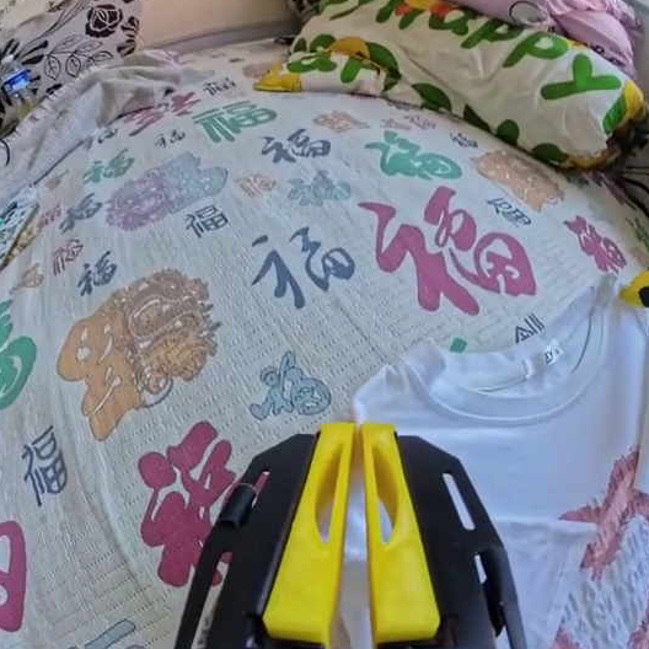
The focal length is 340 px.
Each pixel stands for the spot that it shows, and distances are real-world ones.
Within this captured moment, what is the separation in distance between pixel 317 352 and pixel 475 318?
0.19m

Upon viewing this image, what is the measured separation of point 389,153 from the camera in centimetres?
60.5

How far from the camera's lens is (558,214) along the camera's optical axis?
567mm

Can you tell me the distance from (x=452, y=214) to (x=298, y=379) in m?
0.36

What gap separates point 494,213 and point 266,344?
429 mm

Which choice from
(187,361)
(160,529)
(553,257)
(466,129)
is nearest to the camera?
(160,529)

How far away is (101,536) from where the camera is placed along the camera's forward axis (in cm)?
25.1

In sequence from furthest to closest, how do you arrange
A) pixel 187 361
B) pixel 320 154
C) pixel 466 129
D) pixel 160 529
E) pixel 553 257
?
pixel 466 129 > pixel 320 154 > pixel 553 257 > pixel 187 361 > pixel 160 529

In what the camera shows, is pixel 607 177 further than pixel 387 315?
Yes

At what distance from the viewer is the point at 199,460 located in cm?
29.7

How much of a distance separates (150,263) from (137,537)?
1.119ft

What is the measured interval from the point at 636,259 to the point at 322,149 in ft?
2.14

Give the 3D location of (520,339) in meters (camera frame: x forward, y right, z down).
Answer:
(0.379, 0.236, 0.008)

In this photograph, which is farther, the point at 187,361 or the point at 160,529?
the point at 187,361

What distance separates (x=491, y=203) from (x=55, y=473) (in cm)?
72.4

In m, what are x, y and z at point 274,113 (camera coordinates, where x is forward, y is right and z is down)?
(0.697, -0.111, -0.464)

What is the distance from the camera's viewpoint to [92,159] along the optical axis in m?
0.65

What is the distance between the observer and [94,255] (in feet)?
1.52

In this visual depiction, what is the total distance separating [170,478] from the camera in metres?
0.29

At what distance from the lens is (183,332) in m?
0.38

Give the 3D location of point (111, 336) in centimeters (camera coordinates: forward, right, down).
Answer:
(38.0, -25.8, 0.1)

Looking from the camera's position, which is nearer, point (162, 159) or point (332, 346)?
point (332, 346)

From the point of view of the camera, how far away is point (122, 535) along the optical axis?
0.25m
